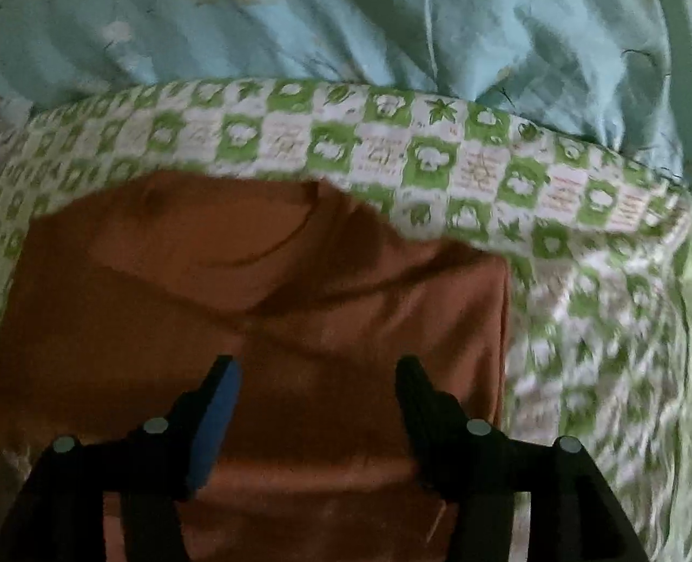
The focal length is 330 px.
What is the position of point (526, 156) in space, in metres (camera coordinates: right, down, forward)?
(0.146, -0.098, 0.227)

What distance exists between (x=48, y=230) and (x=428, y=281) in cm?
36.0

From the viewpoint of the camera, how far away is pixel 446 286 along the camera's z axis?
0.677ft

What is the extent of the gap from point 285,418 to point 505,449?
0.519ft

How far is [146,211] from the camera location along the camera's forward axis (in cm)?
23.1

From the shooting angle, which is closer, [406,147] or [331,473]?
[331,473]

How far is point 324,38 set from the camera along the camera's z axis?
0.227 meters

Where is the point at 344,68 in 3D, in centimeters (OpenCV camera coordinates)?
(0.2, -18.6, 25.2)

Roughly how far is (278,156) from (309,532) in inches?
11.16

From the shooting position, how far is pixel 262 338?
0.730ft

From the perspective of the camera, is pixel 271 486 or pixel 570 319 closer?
pixel 271 486

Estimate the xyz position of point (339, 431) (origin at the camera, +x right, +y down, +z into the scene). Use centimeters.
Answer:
(-0.3, 9.3, 19.2)

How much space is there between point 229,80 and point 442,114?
193 millimetres

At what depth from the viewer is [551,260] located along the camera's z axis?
235 millimetres

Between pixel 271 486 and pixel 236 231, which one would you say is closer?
pixel 271 486

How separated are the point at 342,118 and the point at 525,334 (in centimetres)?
21.7

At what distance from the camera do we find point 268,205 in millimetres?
247

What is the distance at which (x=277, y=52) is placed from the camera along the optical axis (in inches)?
9.45

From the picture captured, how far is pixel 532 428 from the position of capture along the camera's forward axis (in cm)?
19.3

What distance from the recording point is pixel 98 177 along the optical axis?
0.859ft

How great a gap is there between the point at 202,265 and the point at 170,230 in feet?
0.128
